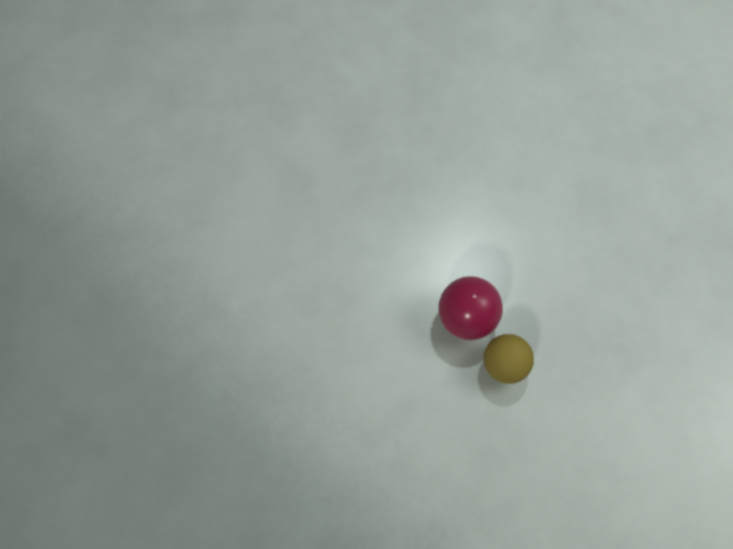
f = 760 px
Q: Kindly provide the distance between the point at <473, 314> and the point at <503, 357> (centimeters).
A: 4.4 centimeters
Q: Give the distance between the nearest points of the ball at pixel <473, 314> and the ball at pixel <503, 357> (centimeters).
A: 0.5 centimeters
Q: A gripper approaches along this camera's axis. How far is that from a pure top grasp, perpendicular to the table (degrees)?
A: 23°
